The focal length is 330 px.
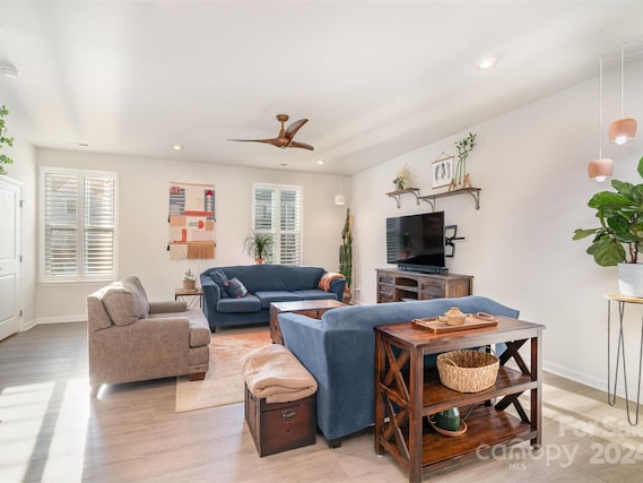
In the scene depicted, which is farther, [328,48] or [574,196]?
[574,196]

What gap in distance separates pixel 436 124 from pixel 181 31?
3.11 metres

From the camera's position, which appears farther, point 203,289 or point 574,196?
point 203,289

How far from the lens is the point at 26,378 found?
3108 mm

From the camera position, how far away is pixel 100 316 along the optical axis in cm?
285

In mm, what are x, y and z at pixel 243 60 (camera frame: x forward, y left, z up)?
(2717, 644, 1488)

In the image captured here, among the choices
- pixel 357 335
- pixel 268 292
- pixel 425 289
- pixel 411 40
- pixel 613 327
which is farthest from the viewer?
pixel 268 292

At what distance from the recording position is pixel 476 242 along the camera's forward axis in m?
4.30

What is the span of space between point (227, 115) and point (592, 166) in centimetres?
360

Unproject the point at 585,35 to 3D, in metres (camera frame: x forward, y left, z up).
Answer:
(2.45, -1.91, 1.49)

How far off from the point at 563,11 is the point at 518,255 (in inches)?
93.3

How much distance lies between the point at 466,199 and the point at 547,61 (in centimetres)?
192

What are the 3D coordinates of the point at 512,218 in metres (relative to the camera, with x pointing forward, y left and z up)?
(3.83, -2.17, 0.26)

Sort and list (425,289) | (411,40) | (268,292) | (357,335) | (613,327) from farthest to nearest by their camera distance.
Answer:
1. (268,292)
2. (425,289)
3. (613,327)
4. (411,40)
5. (357,335)

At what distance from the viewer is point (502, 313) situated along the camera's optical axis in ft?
7.94

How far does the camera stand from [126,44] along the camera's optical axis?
8.14 feet

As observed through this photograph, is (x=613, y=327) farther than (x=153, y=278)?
No

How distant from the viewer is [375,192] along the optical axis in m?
6.41

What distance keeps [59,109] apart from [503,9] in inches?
172

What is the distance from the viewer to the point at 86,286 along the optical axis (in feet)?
17.8

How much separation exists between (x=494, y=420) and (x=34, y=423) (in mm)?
3214

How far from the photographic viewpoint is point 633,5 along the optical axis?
2.16 m

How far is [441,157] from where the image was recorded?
4.84 m
